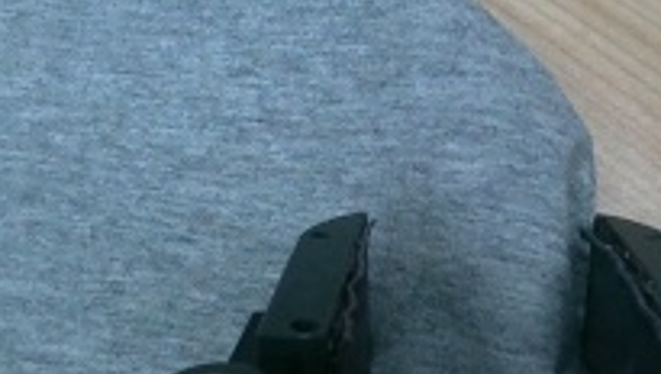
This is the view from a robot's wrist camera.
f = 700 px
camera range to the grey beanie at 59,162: 12.0 centimetres.
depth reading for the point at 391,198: 9.4 centimetres.
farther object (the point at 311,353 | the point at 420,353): The point at 420,353.
